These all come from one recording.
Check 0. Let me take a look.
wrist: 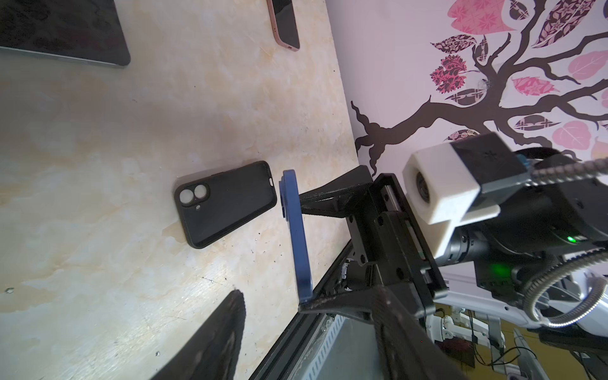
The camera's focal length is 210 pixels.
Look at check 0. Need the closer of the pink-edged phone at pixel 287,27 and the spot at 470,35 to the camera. the pink-edged phone at pixel 287,27
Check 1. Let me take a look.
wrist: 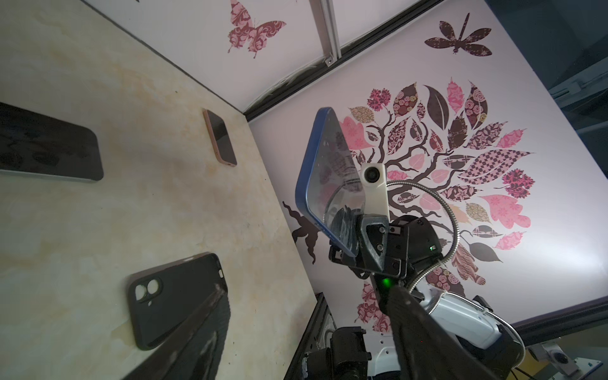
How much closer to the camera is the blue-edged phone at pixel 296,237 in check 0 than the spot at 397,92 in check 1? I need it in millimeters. 656 millimeters
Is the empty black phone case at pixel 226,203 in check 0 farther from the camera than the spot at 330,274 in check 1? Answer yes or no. no
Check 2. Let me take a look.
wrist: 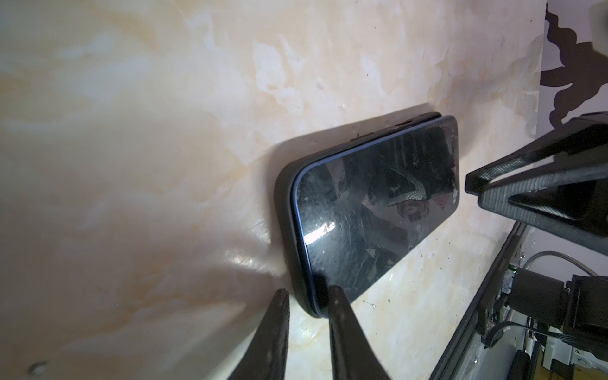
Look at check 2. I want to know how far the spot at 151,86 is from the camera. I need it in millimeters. 64 millimeters
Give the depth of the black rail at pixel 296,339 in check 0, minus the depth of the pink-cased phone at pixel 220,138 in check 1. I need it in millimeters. -195 millimeters
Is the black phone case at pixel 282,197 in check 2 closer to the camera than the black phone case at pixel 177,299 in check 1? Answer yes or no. yes
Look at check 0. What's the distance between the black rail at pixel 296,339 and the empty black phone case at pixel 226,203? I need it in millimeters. 258 millimeters
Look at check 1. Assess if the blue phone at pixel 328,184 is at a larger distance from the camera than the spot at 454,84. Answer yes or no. no
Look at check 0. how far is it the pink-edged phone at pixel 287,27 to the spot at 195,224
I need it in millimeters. 393 millimeters
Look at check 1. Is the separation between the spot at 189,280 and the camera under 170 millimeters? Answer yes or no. no
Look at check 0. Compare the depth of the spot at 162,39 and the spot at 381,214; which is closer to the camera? the spot at 381,214
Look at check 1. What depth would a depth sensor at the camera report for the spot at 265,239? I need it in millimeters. 578 millimeters
